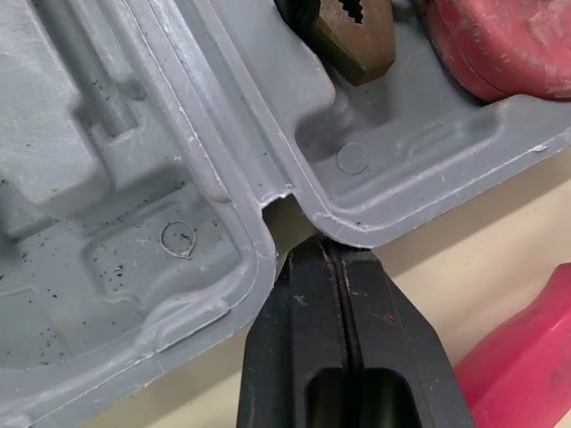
From the lens, the red handle at <542, 347> is about nine centimetres away.
Comparing the point at <348, 336> with the tape measure at <522, 25>, the nearer to the camera is the point at <348, 336>.
Measured point to point, the red handle at <542, 347> and the tape measure at <522, 25> are seven centimetres apart.
Measured from the camera, the point at <484, 173> is nine centimetres away.
The depth of the point at <440, 12> is nine centimetres.
The direct distance between the point at <211, 247> and the point at <63, 390> works out to four centimetres.
The distance separating the point at <355, 132> and the point at <484, 173> is roughly three centimetres.
